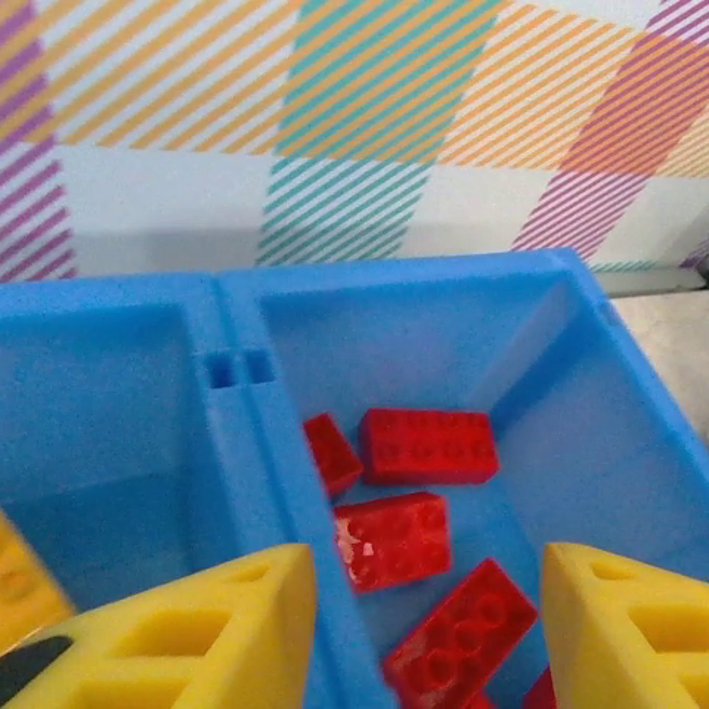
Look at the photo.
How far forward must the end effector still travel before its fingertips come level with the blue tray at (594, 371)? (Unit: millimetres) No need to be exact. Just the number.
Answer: 144
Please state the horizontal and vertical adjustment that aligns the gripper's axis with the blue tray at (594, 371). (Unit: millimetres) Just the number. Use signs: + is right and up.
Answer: 70, -38
